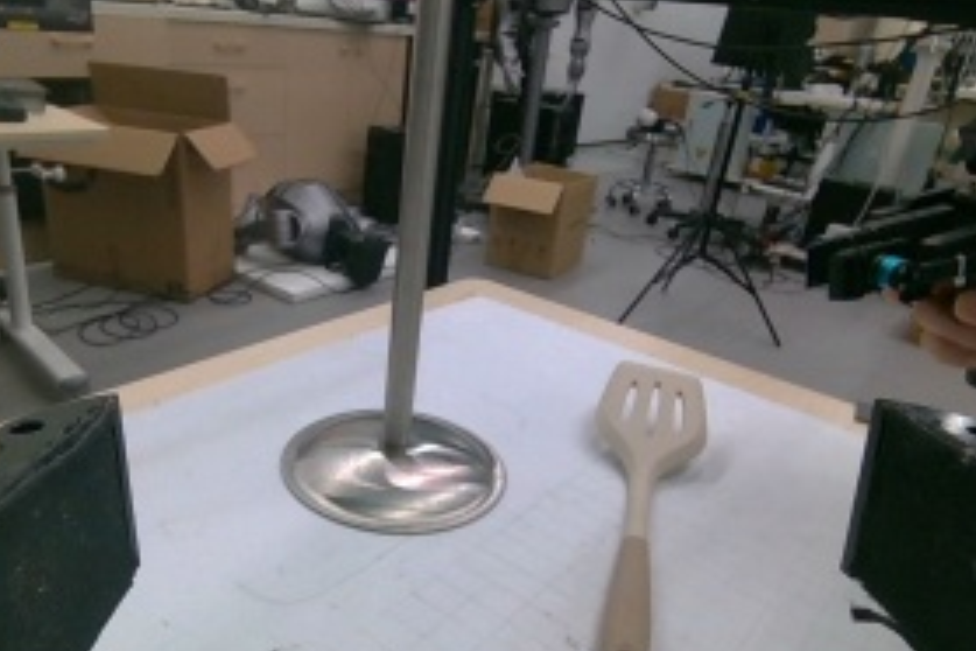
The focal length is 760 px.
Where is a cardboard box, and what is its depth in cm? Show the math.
Location: (141, 204)
Edge pixels: (118, 284), (156, 71)
Size in the image = √((156 - 118)² + (284 - 71)²) = 216 px
Physical size ≈ 68.2 cm
Distance = focal length × physical size / size in the image = 760 × 68.2 / 216 = 240.0 cm
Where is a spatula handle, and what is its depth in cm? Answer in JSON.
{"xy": [627, 614], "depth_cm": 37.9}
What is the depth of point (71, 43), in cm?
239.8
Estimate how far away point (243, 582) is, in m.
0.399
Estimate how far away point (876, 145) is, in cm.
344.6
